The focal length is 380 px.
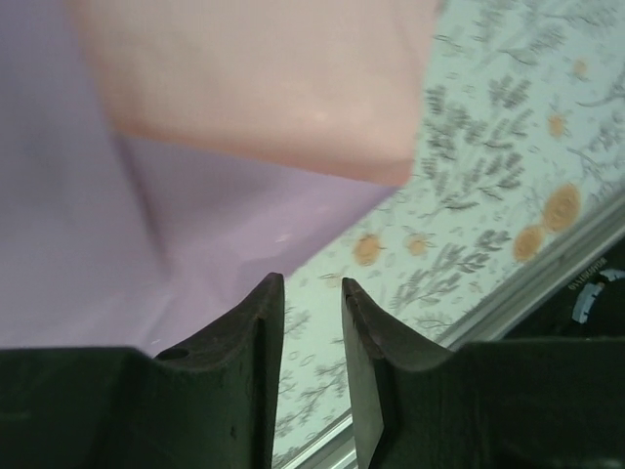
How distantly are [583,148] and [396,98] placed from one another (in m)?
0.173

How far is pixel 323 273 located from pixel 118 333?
120 mm

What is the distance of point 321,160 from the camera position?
222 mm

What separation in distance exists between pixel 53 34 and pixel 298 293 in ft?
0.584

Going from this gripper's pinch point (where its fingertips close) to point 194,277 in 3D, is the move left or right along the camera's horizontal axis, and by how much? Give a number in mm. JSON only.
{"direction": "left", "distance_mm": 54}

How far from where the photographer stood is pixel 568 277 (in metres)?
0.326

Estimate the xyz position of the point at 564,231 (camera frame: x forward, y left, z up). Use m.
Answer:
(0.311, -0.210, 0.003)

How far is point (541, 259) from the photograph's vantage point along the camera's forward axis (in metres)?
0.311

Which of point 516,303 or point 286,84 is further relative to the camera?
point 516,303

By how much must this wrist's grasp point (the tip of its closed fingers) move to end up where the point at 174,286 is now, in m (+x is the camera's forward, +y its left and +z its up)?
(0.026, 0.063, -0.005)

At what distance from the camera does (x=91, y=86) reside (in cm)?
17.3

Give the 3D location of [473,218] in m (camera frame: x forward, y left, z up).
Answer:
(0.273, -0.118, 0.012)

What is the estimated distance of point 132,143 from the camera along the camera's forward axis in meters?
0.185

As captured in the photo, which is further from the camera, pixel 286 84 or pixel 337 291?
pixel 337 291

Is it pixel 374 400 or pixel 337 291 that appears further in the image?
pixel 337 291

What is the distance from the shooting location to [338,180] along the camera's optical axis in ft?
0.748

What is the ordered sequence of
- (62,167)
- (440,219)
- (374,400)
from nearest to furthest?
1. (374,400)
2. (62,167)
3. (440,219)

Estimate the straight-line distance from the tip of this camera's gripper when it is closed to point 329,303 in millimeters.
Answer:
105

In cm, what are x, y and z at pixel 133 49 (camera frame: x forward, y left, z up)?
(17.5, 8.1, 8.6)

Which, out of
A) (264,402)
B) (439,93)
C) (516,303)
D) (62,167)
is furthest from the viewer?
(516,303)

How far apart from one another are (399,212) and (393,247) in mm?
24

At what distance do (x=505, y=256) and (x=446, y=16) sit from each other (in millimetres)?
177

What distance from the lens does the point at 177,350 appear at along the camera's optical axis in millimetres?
77

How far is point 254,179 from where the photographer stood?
211 mm

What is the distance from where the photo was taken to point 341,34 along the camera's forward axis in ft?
0.678

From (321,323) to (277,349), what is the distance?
12.3 centimetres

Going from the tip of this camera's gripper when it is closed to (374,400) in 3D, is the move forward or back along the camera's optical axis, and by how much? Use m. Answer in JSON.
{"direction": "back", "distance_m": 0.077}
